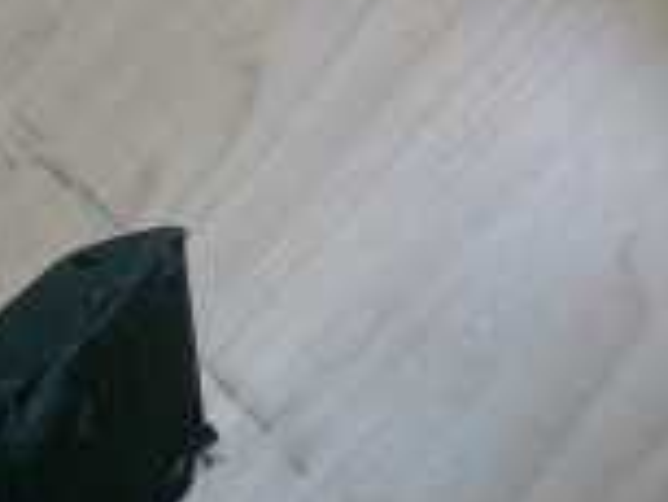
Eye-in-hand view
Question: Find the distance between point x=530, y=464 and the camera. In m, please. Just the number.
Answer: 0.159

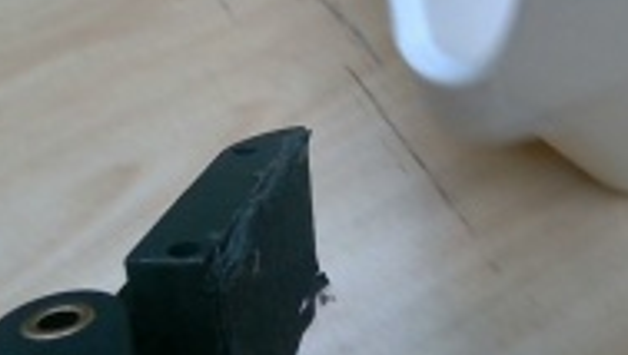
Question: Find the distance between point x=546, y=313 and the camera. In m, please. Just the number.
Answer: 0.154

